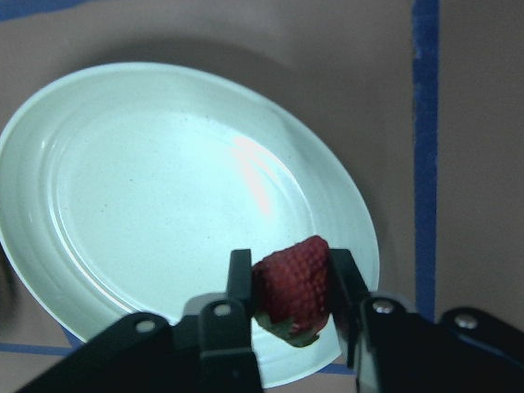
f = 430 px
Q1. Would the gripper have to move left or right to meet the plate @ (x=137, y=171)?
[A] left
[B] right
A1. [A] left

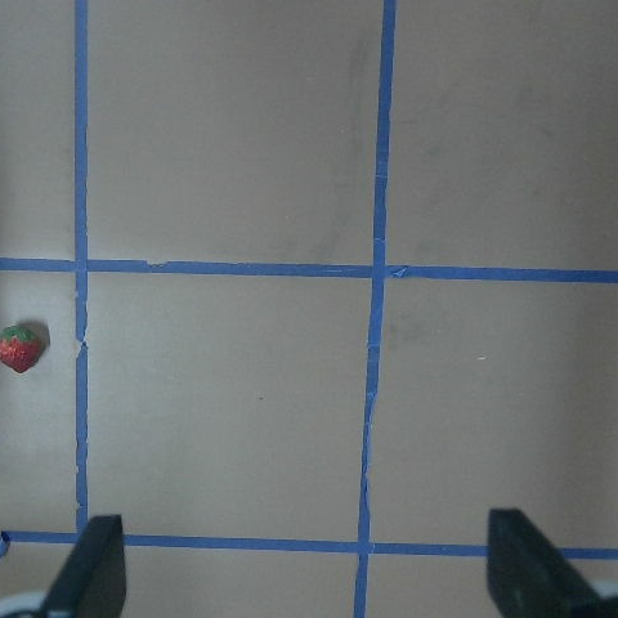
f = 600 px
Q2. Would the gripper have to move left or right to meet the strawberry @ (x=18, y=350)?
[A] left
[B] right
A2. [A] left

